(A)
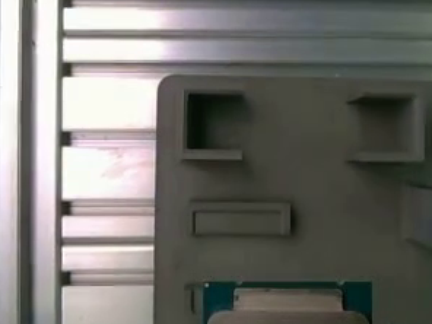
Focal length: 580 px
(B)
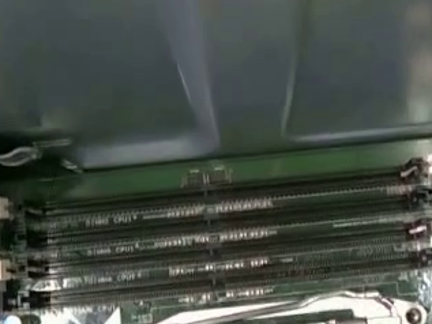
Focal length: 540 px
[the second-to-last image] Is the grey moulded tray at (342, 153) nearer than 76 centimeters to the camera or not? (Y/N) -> Y
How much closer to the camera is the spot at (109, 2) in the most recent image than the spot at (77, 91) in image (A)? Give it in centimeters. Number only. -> 23.4
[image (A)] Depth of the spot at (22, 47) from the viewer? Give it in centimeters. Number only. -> 33.6
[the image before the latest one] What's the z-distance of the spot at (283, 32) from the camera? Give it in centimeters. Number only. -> 33.6
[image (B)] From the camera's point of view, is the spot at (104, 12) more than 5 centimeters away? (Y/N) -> Y
